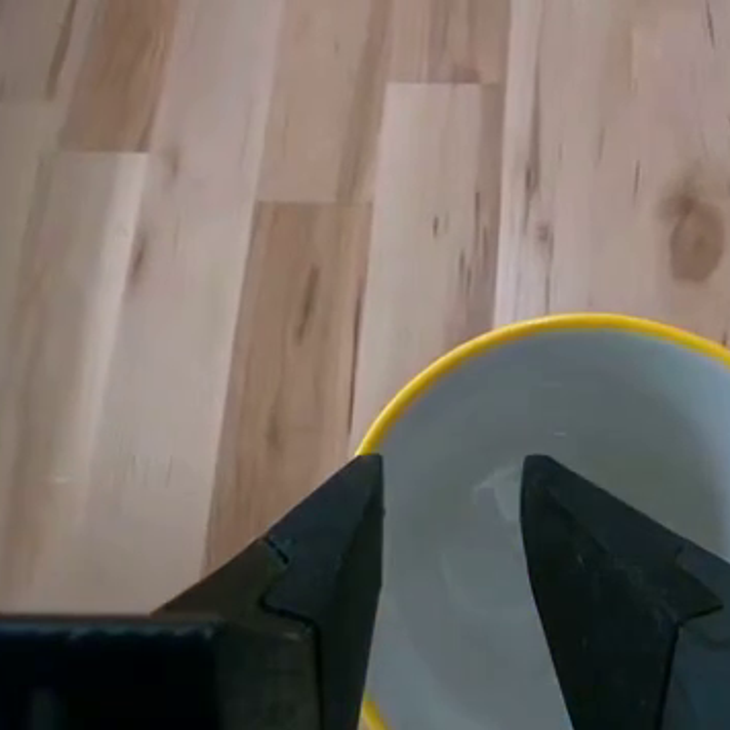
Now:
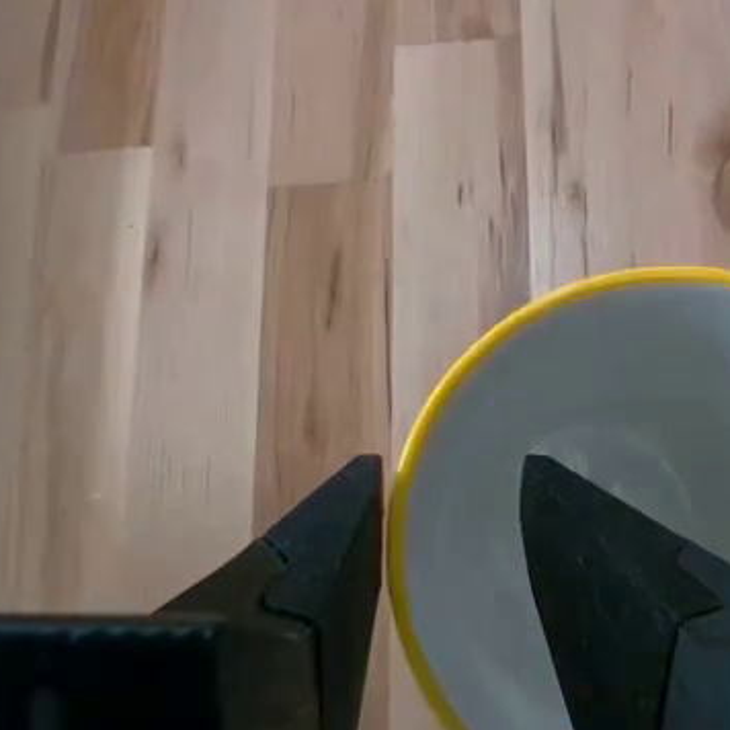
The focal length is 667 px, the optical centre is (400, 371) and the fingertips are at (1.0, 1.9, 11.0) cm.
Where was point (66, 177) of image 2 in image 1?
[62, 174]
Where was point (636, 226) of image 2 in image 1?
[596, 271]
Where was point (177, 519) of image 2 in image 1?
[135, 517]
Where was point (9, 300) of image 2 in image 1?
out of view
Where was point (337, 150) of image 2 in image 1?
[324, 174]
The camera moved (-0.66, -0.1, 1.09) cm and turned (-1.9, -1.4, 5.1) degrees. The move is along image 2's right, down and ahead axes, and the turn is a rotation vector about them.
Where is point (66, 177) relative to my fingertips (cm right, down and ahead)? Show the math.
Same point in image 1: (62, 174)
Lens distortion: small
Without the rotation = (62, 174) rotated by (1.9, 1.4, -5.1) degrees = (62, 183)
Parallax in y = 183 - 177 = 6 px, too small to triangulate
Depth ≈ 24.2 cm
Right of the camera = (x - centre x) * depth / focal length = (66 - 400) * 24.2 / 667 = -12.1 cm
Down from the camera = (y - centre y) * depth / focal length = (177 - 371) * 24.2 / 667 = -7.0 cm
Offset = (right, down, depth) - fingertips = (-12.1, -7.0, 24.2) - (1.0, 1.9, 11.0) = (-13.1, -8.9, 13.2) cm
Is that point where the fingertips would close? no
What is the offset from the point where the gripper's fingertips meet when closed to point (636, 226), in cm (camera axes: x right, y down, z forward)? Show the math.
Same point in image 1: (596, 271)
Lens distortion: small
Without the rotation = (596, 271) rotated by (1.9, 1.4, -5.1) degrees = (604, 229)
Parallax in x = 604 - 636 = -32 px
Pixels from centre = 604 - 400 = 204 px
Depth = (focal length * move right - pixels from centre * move ahead) / parallax = (667 * (-0.66) - 204 * 1.09) / (-32) = (-440.22 - 222.36) / (-32) = -662.58 / (-32) = 20.7 cm
Right of the camera = (x - centre x) * depth / focal length = (636 - 400) * 20.7 / 667 = 7.3 cm
Down from the camera = (y - centre y) * depth / focal length = (226 - 371) * 20.7 / 667 = -4.5 cm
Offset = (right, down, depth) - fingertips = (7.3, -4.5, 20.7) - (1.0, 1.9, 11.0) = (6.3, -6.4, 9.7) cm
Is that point where the fingertips would close? no
